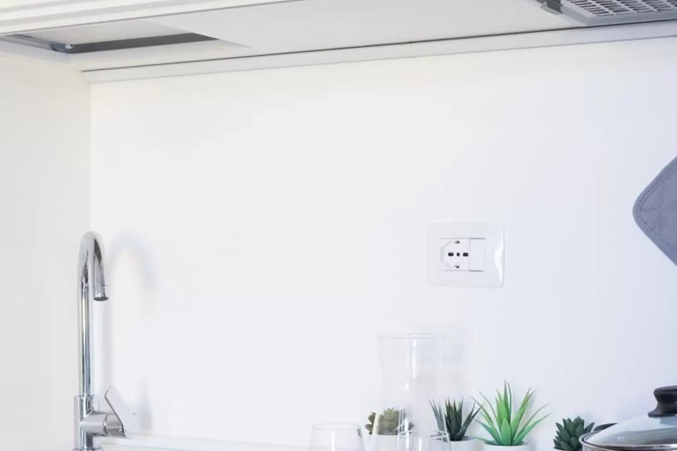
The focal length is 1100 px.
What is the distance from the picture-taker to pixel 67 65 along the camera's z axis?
215 cm

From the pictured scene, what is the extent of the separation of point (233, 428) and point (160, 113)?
621mm

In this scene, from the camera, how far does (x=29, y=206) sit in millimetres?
2091

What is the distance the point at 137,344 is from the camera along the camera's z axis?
7.10 feet

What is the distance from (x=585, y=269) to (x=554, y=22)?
38cm

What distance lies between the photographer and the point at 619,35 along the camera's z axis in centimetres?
165

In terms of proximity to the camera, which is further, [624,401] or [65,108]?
[65,108]

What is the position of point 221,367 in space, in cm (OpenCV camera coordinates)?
(-22, 27, 207)

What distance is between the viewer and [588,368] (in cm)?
167

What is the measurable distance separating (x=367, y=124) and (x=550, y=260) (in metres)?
0.41

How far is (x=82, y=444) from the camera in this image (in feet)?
6.72

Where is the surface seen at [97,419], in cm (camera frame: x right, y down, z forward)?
(-44, 36, 203)

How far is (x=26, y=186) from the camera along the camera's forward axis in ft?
6.86

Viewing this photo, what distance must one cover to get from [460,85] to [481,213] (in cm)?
21

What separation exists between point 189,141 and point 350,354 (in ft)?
1.74

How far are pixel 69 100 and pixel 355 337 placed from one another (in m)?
0.76

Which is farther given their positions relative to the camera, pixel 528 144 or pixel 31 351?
pixel 31 351

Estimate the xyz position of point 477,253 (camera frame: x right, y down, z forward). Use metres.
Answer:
(0.23, 0.05, 1.78)

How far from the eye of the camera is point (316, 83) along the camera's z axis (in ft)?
6.45

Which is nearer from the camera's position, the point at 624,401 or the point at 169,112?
the point at 624,401

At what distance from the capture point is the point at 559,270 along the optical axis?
1.71 m
